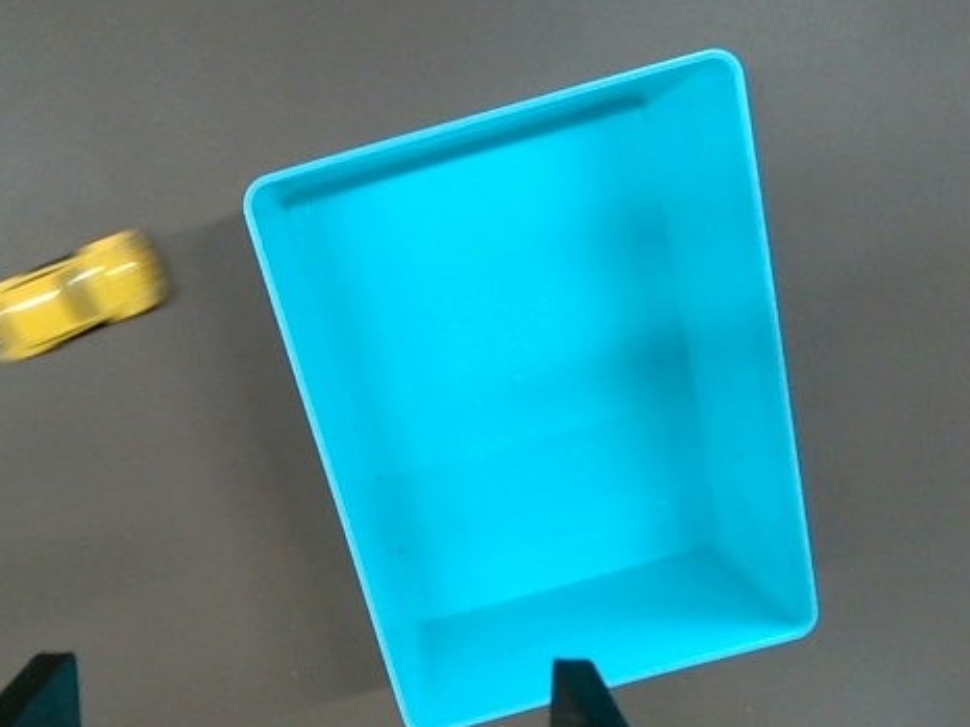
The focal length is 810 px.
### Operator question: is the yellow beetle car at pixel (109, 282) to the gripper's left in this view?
yes

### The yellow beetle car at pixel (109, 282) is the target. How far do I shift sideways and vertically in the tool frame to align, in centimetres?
Move 13.9 centimetres left and 8.3 centimetres up.

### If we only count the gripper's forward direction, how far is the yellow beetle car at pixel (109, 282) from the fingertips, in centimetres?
I'd say 30.9 centimetres.

